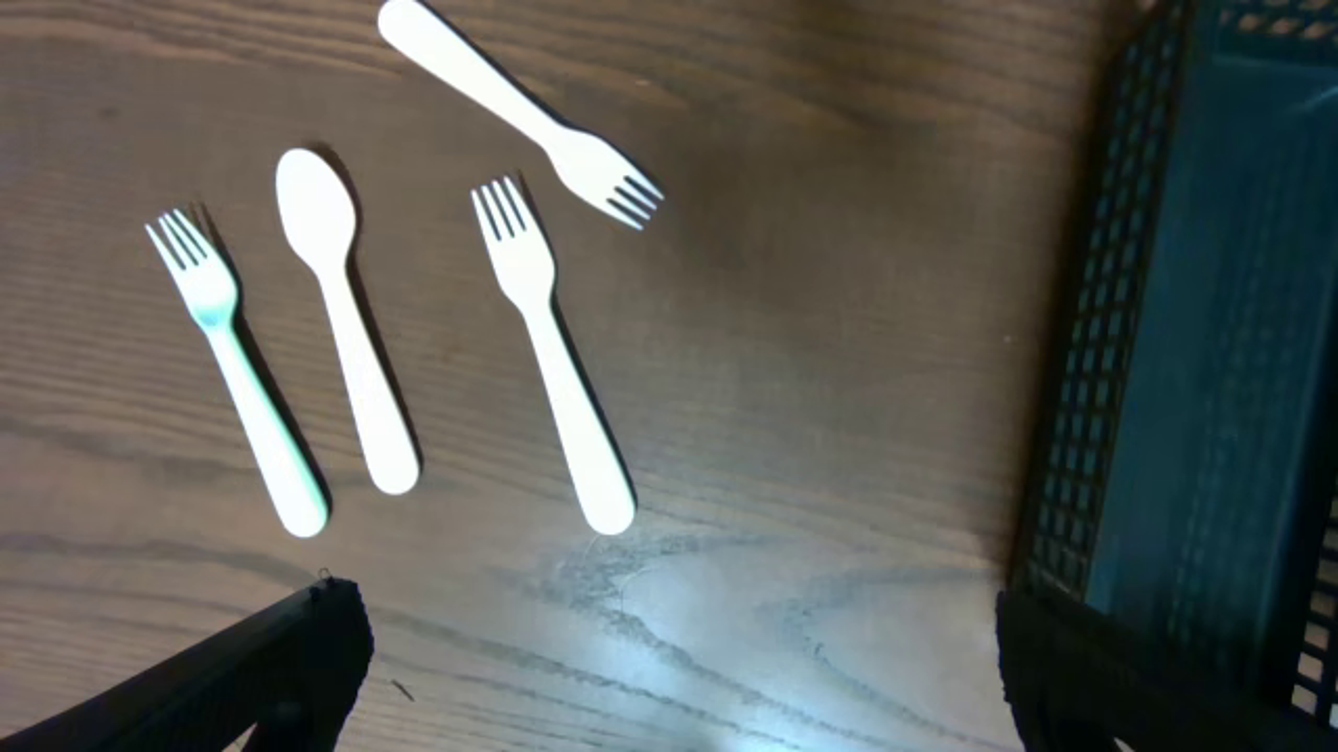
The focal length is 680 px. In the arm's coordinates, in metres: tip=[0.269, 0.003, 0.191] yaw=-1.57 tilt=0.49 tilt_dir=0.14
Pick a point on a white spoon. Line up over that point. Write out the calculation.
White spoon: at (318, 212)
Where the gripper would land: (704, 468)
Error right in the image: about -0.178 m
Error up in the image: about 0.115 m
Image right, in the arm's axes = (cos(yaw), sin(yaw)) = (cos(-1.57), sin(-1.57)) = (0.001, -1.000)
Image up, in the arm's axes = (-sin(yaw), cos(yaw)) = (1.000, 0.001)
Move = error right * image right + error up * image up = -0.178 * (0.001, -1.000) + 0.115 * (1.000, 0.001) = (0.115, 0.178) m
New position = tip + move = (0.269, 0.003) + (0.115, 0.178) = (0.384, 0.181) m
Length of the move = sqrt(0.115^2 + 0.178^2) = 0.212 m
Lined up before moving (within 0.02 m)? 0.212 >= 0.02, so no
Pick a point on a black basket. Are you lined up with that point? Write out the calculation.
Black basket: at (1178, 533)
Where the gripper would land: (704, 468)
Error right in the image: about 0.196 m
Error up in the image: about -0.023 m
Image right, in the arm's axes = (cos(yaw), sin(yaw)) = (cos(-1.57), sin(-1.57)) = (0.001, -1.000)
Image up, in the arm's axes = (-sin(yaw), cos(yaw)) = (1.000, 0.001)
Move = error right * image right + error up * image up = 0.196 * (0.001, -1.000) + (-0.023) * (1.000, 0.001) = (-0.023, -0.196) m
New position = tip + move = (0.269, 0.003) + (-0.023, -0.196) = (0.246, -0.193) m
Length of the move = sqrt((-0.023)^2 + (-0.196)^2) = 0.197 m
Lined up (within 0.02 m)? 0.197 >= 0.02, so no
